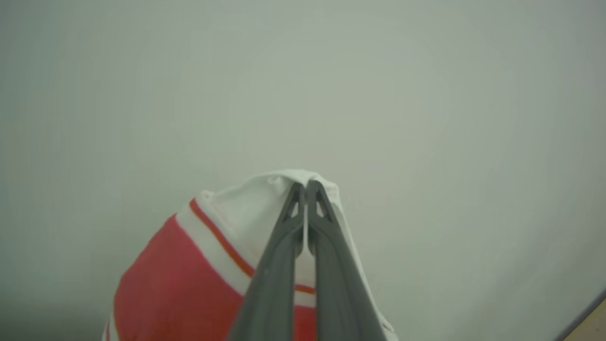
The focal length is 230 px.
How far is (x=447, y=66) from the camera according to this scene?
1.145 ft

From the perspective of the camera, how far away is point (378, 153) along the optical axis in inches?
14.54

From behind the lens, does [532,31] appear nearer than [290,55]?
No

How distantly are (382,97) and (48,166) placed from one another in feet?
1.514

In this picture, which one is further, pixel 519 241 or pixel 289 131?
pixel 519 241

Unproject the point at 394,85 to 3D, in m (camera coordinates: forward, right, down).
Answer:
(0.341, 0.137, -0.114)

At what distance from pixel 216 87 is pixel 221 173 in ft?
0.383

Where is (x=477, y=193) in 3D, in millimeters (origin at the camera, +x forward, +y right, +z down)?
(432, 335, 59)

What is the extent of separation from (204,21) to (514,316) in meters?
0.909

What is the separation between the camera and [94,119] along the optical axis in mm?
281

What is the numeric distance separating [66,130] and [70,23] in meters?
0.128

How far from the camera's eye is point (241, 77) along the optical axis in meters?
0.299

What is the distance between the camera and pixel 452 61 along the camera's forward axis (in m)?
0.348

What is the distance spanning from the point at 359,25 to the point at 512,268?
0.624m

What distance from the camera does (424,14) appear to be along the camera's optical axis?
0.321 metres

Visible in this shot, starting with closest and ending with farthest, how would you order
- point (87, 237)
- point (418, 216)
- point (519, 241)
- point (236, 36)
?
1. point (236, 36)
2. point (87, 237)
3. point (418, 216)
4. point (519, 241)

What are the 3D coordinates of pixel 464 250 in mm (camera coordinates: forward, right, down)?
(476, 343, 185)

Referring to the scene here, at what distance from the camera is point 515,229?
18.63 inches

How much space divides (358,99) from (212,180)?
240mm

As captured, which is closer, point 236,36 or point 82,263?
point 236,36

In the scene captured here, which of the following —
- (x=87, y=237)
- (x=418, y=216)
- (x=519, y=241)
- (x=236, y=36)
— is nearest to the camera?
(x=236, y=36)

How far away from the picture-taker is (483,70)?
360 mm

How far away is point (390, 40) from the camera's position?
32.7 cm
